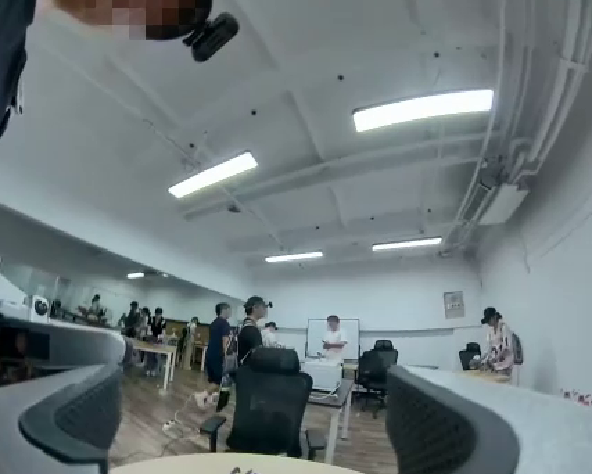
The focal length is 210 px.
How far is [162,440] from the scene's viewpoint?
1.239 metres

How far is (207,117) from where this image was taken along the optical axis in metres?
2.503

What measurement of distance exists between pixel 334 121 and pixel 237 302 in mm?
5225

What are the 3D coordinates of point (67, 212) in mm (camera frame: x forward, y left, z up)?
(1803, 3043, 477)

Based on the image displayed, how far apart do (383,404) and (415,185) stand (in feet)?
12.430

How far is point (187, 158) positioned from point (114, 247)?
1824 millimetres

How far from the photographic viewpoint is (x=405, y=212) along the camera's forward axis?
4160mm

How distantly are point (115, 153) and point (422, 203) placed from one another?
17.795 feet

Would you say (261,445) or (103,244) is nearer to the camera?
(261,445)

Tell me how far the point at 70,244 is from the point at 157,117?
5.246 meters

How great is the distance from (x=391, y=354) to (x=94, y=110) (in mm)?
6162

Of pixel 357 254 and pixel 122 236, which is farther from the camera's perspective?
pixel 357 254

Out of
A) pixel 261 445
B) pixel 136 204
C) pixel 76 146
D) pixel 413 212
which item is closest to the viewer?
pixel 261 445

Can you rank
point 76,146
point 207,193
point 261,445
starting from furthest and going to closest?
point 207,193, point 76,146, point 261,445

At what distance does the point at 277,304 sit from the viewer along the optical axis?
5503 millimetres

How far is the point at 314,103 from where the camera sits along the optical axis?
8.136ft

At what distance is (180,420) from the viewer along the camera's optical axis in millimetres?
1744

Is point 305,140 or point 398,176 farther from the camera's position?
point 398,176

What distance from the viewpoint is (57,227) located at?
1.644 metres

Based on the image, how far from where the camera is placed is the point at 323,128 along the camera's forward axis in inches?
109.48

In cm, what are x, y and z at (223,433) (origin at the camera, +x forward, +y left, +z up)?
(169.3, 71.8, -228.4)

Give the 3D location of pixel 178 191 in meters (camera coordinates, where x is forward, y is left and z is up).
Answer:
(2.404, 1.481, 0.628)

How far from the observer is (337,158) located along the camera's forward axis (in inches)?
117.82
